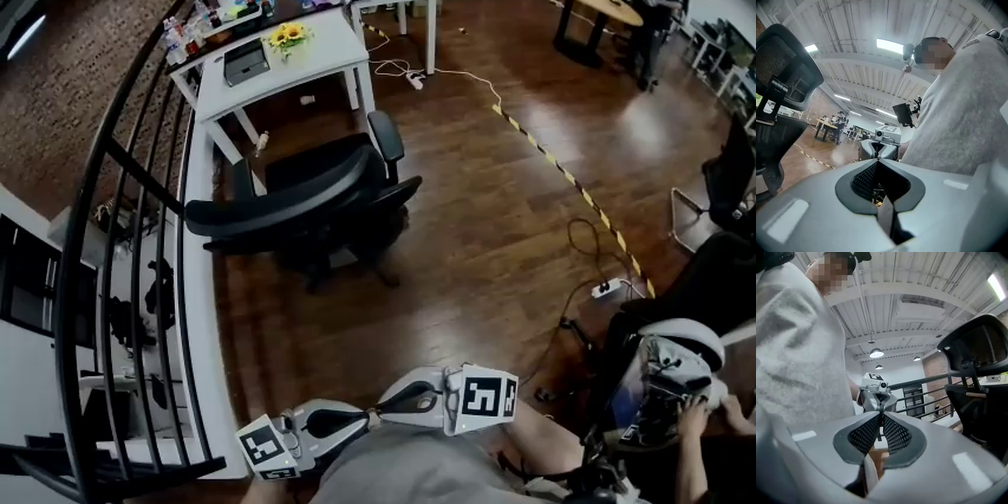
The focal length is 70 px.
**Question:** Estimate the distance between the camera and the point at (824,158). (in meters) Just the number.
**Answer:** 1.51

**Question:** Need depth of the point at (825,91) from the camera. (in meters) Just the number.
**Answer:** 3.77

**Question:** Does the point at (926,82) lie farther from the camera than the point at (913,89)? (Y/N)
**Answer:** N

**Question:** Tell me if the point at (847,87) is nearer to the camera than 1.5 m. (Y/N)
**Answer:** N

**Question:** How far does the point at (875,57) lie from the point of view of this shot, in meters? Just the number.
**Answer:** 1.54

